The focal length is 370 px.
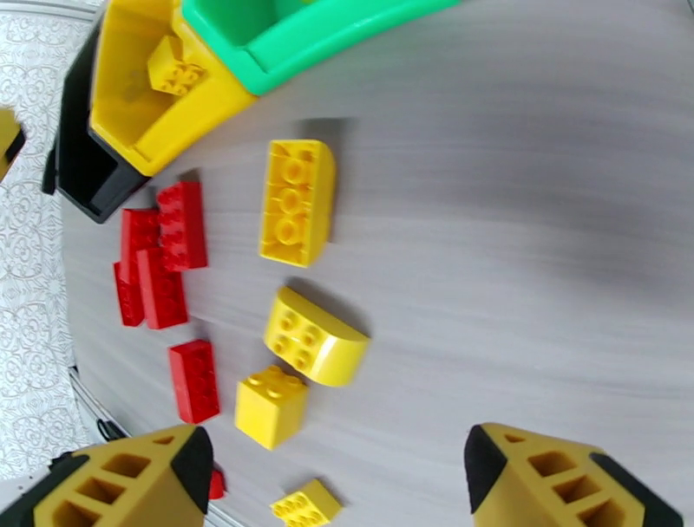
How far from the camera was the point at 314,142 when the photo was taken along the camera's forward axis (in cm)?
17.2

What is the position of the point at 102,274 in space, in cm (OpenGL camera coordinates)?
(-29.8, -0.8, -37.5)

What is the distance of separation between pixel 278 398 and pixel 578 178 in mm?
195

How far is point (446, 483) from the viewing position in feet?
0.59

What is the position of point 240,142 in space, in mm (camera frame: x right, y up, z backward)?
(-70, 84, -228)

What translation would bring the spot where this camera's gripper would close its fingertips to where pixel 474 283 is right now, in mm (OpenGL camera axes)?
(58, 42, -73)

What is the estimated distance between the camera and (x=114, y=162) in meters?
0.32

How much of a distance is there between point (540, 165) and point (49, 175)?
0.56m

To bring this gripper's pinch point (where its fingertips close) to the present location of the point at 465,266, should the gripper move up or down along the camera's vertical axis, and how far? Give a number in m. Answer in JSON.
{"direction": "up", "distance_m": 0.050}

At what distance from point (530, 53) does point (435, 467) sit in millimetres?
224

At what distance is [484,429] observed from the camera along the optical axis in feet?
0.27

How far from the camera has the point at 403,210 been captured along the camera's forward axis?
0.18 meters

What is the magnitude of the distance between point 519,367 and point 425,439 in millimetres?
68

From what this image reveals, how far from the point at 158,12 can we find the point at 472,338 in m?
0.36

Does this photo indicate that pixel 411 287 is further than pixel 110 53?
No

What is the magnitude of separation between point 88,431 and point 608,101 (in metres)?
0.90

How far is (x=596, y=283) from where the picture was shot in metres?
0.13

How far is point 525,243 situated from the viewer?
0.488 feet

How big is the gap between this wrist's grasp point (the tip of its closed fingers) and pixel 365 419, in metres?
0.12

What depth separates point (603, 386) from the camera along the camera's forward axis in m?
0.13

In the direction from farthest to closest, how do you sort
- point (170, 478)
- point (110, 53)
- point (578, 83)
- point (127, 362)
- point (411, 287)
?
point (127, 362) → point (110, 53) → point (411, 287) → point (578, 83) → point (170, 478)

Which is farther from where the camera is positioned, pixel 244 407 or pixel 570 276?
pixel 244 407

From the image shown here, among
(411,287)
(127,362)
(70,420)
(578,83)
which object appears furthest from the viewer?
(70,420)

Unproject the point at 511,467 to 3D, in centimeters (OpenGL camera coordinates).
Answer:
(3.6, -4.4, -6.4)

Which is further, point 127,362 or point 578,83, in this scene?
point 127,362

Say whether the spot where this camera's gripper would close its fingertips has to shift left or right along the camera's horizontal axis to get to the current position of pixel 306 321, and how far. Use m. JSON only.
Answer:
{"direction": "left", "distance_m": 0.022}

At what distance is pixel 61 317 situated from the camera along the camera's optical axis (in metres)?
0.54
